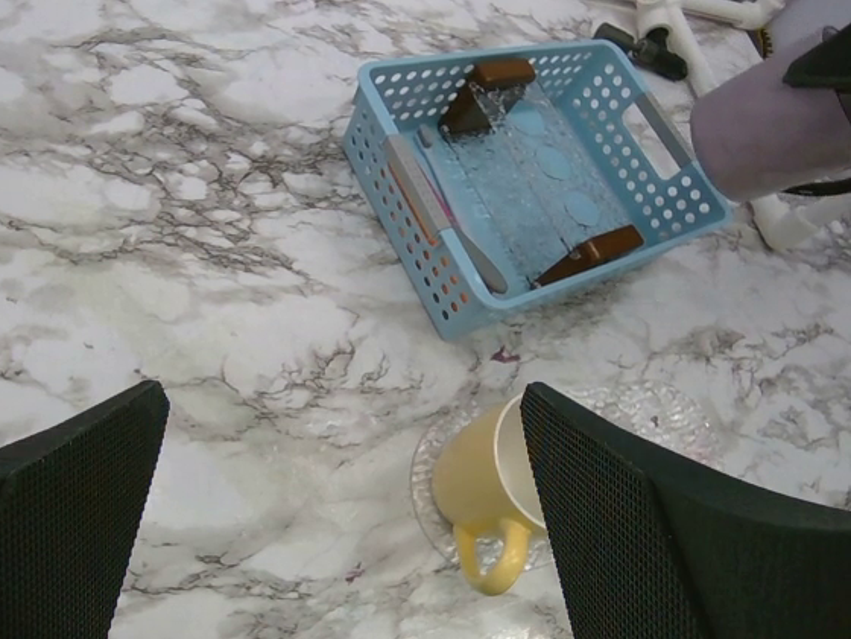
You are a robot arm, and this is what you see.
left or right of the gripper, the yellow mug at 484,489? Answer: right
depth of the yellow mug at 484,489
(Unit: mm) No need to be exact. Number only. Answer: 326
